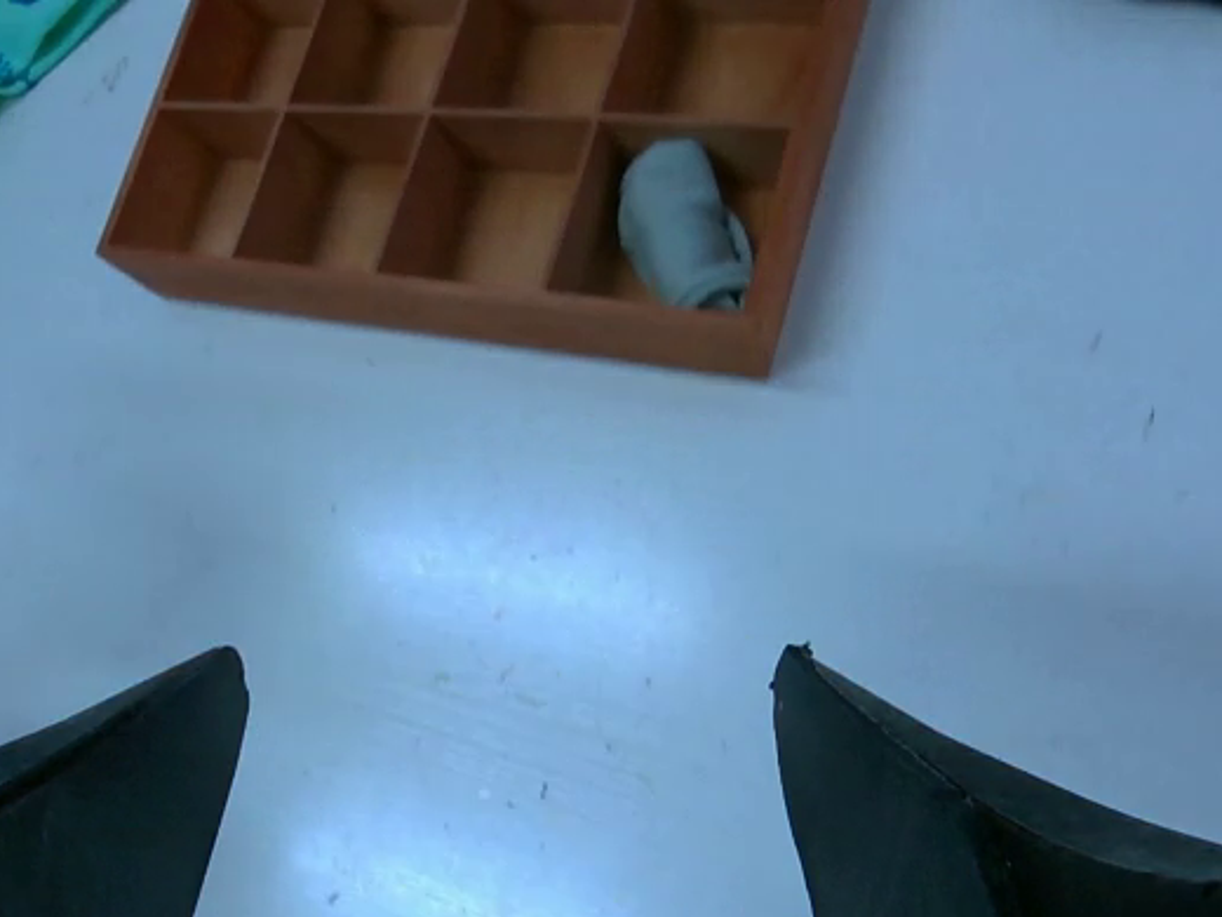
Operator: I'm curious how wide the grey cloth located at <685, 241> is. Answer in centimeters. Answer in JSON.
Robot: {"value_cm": 4.4}
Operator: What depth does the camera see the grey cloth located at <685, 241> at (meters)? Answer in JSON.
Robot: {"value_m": 0.372}
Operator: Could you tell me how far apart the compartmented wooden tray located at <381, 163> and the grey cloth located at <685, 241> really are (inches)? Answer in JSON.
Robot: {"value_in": 7.6}
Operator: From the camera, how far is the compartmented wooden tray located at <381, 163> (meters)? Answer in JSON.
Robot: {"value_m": 0.479}
